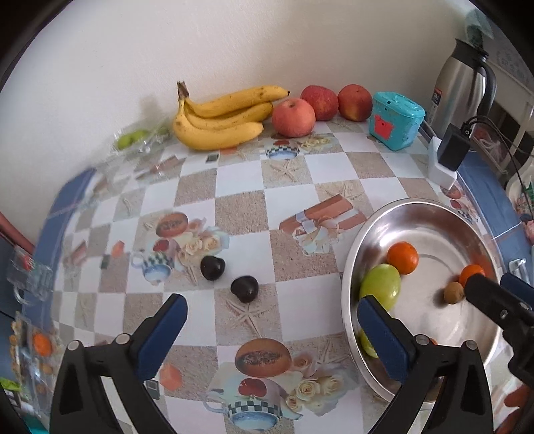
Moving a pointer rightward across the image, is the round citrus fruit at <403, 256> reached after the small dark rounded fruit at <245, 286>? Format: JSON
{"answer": "yes"}

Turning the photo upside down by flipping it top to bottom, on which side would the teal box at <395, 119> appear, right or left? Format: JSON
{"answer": "right"}

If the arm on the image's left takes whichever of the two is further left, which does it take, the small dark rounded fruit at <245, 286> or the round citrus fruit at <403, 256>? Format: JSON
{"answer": "the small dark rounded fruit"}

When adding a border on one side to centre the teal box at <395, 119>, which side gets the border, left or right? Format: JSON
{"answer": "right"}

